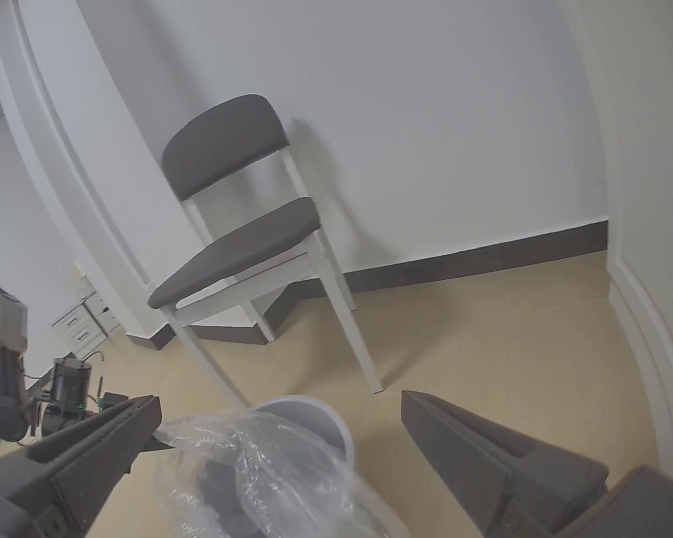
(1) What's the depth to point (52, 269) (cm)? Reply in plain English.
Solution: Approximately 162.2 cm.
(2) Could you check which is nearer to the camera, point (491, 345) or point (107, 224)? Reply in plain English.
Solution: Point (491, 345) sits closer.
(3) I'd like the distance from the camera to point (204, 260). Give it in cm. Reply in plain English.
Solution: It's roughly 52.4 cm from the lens.
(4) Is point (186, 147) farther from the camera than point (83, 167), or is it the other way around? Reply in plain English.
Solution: point (83, 167)
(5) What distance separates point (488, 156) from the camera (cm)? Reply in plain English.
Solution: It's about 64.3 cm away.
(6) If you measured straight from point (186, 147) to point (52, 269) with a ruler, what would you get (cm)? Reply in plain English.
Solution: Roughly 253.0 cm in a straight line.
